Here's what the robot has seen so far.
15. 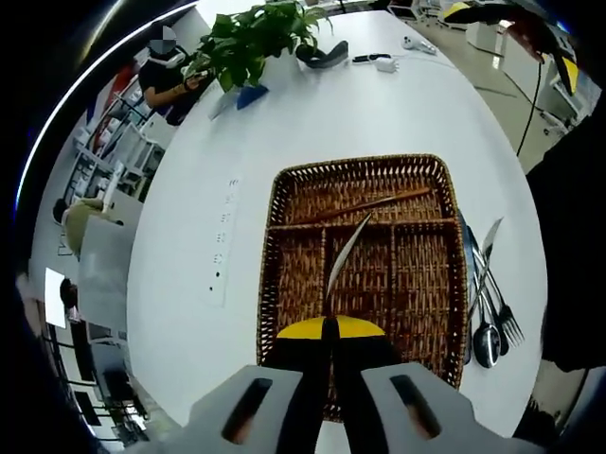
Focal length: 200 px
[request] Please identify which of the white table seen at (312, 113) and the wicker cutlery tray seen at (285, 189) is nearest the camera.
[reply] The wicker cutlery tray is nearer.
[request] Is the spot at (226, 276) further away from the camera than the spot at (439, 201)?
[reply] yes
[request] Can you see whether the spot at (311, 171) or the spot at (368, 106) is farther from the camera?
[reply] The farther one is the spot at (368, 106).
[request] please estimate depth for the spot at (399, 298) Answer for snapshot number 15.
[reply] Around 23 centimeters.
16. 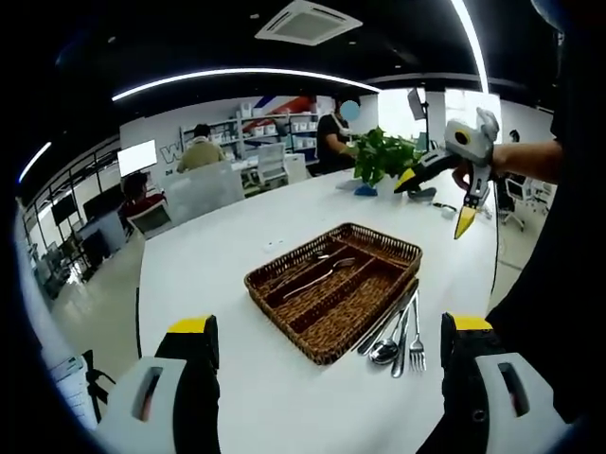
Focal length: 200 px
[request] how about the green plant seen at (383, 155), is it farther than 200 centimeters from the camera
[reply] no
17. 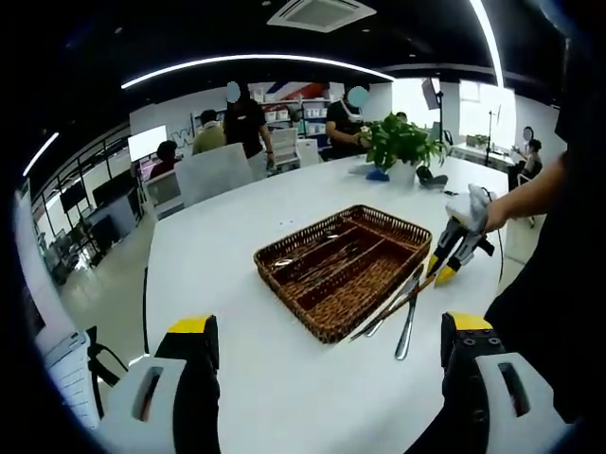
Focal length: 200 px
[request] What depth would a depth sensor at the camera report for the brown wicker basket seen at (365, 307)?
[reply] Close to 29 centimeters.
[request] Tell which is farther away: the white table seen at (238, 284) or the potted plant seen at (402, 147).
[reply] The potted plant sits farther back.
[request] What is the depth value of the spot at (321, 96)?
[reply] Close to 519 centimeters.
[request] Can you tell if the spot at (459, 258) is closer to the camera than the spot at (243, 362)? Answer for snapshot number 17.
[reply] no
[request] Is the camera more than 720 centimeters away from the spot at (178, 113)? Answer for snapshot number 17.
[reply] no
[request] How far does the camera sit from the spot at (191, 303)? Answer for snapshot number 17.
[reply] I'd say 35 centimeters.
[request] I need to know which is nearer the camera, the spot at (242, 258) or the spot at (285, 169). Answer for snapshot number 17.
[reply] The spot at (242, 258), it seems.
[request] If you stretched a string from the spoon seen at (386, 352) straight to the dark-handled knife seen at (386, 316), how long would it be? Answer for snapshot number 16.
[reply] I get 9 centimeters.
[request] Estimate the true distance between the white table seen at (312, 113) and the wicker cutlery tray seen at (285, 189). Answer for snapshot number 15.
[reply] My estimate is 22 centimeters.
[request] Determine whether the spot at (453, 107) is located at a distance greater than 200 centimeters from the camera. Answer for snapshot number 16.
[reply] yes
